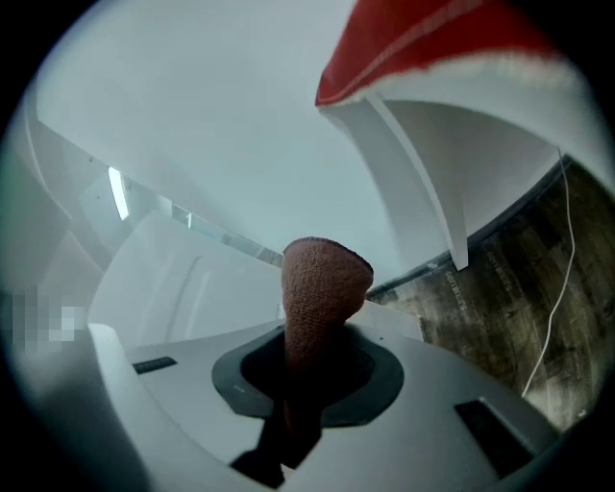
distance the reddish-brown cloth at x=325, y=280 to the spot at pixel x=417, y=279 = 27 inches.
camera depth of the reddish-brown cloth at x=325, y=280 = 3 inches.
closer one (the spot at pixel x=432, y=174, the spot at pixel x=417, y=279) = The spot at pixel x=432, y=174.
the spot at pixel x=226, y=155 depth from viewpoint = 9 inches.
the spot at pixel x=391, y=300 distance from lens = 24 inches.
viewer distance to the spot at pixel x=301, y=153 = 9 inches.
